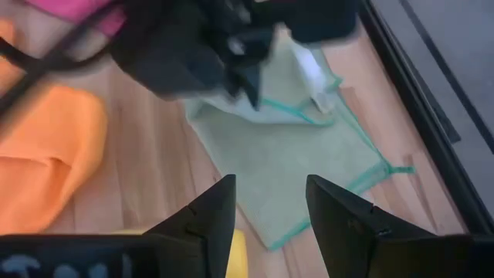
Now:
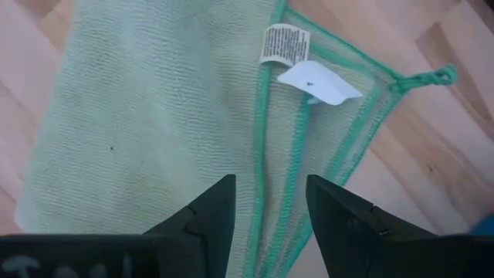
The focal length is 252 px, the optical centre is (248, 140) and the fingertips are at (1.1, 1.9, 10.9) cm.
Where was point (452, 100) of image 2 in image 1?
[411, 186]
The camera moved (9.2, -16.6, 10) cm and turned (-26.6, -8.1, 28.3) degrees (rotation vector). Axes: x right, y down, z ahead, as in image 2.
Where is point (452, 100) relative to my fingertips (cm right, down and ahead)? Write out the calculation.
In image 1: (411, 186)
Lens distortion: small
Corrected for the turn = (411, 186) rotated by (26.6, 8.1, -28.3) degrees = (459, -46)
Shift in y = -46 - 100 = -146 px
Pixels from centre = -46 - 140 = -186 px
Depth = (focal length · move down - pixels from centre · move ahead) / shift = (252 · (-16.6) - (-186) · 10) / (-146) = (-4183.2 - (-1860)) / (-146) = -2323.2 / (-146) = 15.9 cm
Right of the camera ≈ 13.1 cm
Down from the camera ≈ -2.6 cm
Offset = (right, down, depth) - fingertips = (13.1, -2.6, 15.9) - (1.1, 1.9, 10.9) = (12.0, -4.5, 5.0) cm
Would the fingertips close on that exact spot? no
